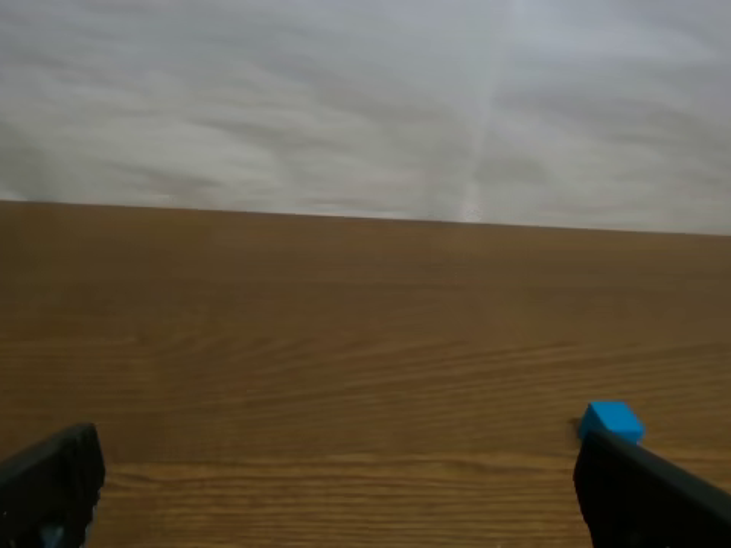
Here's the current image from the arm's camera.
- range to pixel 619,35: 0.59 m.
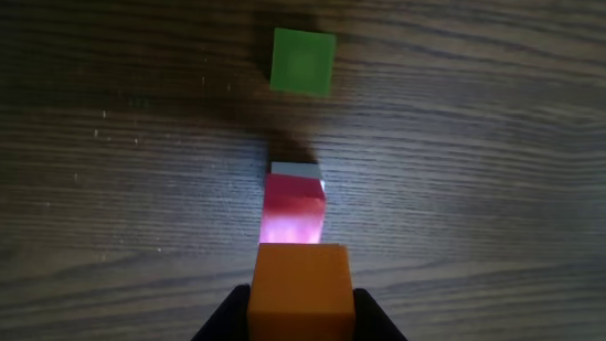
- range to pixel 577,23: 0.18 m.
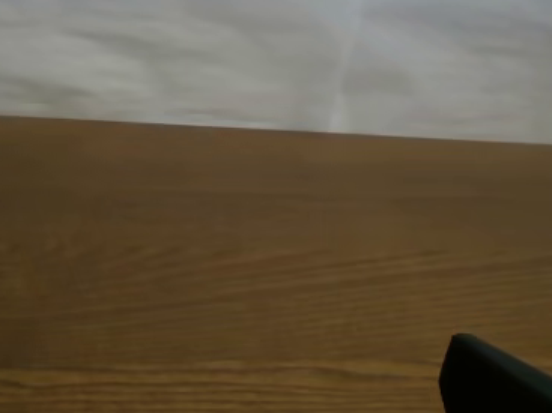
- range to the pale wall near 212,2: 0.56 m.
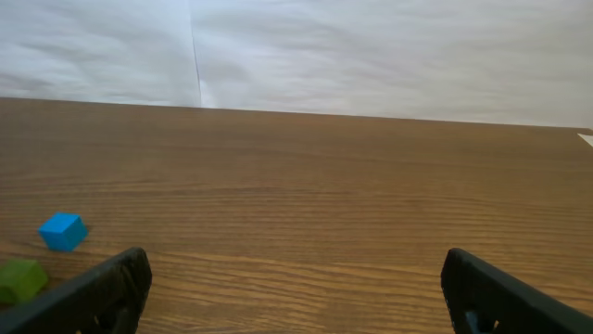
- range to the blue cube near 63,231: 0.30 m.
